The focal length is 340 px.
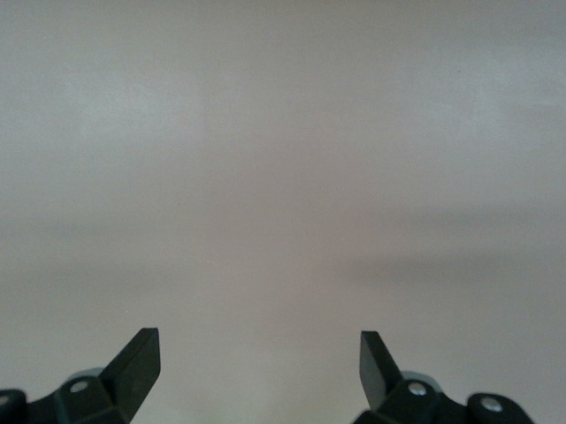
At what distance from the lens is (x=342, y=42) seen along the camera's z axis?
487 mm

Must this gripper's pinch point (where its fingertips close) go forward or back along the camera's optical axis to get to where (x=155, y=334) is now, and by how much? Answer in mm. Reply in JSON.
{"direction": "back", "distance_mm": 18}

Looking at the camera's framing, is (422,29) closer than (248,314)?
Yes

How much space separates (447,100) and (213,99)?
0.34m

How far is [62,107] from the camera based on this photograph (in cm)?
51.7

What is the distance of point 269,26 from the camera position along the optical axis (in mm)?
486

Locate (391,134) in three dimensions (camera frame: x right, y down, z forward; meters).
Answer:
(0.159, -0.118, 0.511)

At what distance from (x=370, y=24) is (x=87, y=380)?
0.53 m

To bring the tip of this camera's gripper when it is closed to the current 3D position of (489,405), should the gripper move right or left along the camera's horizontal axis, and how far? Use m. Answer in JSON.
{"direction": "right", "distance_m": 0.068}

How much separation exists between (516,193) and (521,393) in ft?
1.15

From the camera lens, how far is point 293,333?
0.58 m

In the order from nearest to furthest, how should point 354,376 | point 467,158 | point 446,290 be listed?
point 467,158
point 446,290
point 354,376

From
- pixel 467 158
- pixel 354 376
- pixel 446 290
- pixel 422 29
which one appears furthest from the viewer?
pixel 354 376

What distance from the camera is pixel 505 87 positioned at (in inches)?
19.40

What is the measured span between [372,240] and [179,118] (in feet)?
1.16

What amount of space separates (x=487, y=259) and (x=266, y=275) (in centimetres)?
35.6

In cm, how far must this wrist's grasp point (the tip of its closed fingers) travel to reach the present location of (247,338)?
45.2

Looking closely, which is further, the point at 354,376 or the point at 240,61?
the point at 354,376

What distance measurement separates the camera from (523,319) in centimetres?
56.0

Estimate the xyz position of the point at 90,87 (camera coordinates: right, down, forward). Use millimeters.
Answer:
(-292, -190, 510)

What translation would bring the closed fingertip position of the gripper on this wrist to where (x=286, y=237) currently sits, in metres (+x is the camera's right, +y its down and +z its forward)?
(0.014, -0.022, 0.383)

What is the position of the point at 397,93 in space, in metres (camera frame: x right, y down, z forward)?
(0.164, -0.176, 0.499)

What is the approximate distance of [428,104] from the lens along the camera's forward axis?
1.643ft

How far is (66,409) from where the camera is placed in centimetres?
9.6

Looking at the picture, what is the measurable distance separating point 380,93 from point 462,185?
190 millimetres

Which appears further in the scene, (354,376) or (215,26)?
(354,376)

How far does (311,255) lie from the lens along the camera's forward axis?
55.2cm
